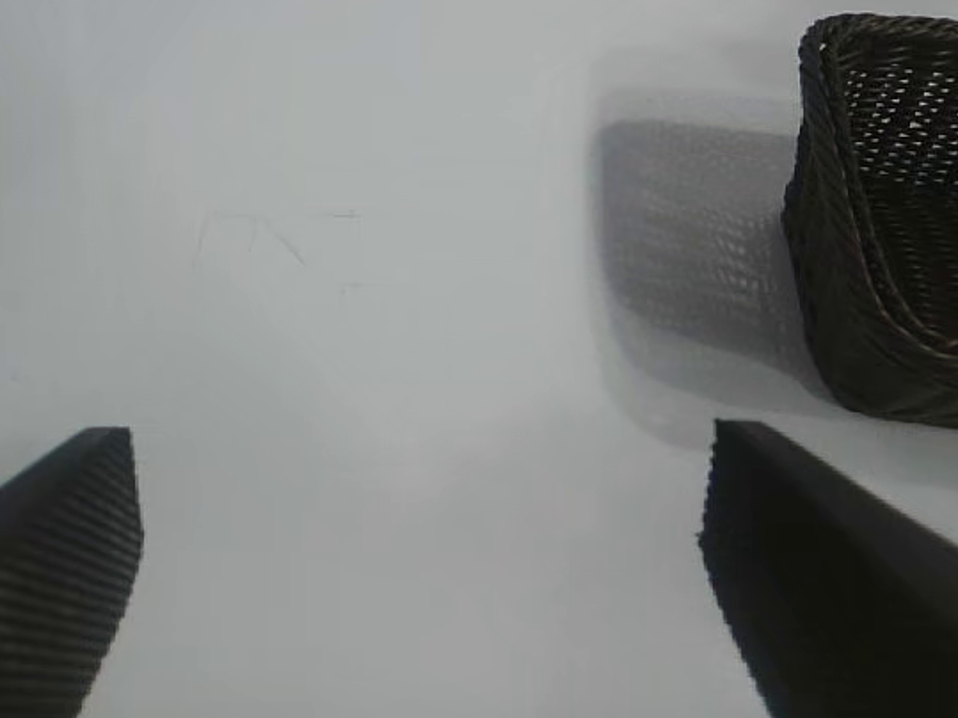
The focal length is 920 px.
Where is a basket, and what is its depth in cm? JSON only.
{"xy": [902, 224], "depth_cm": 48.0}
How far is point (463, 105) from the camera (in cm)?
51.0
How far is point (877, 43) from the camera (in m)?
0.450
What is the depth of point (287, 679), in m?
0.323
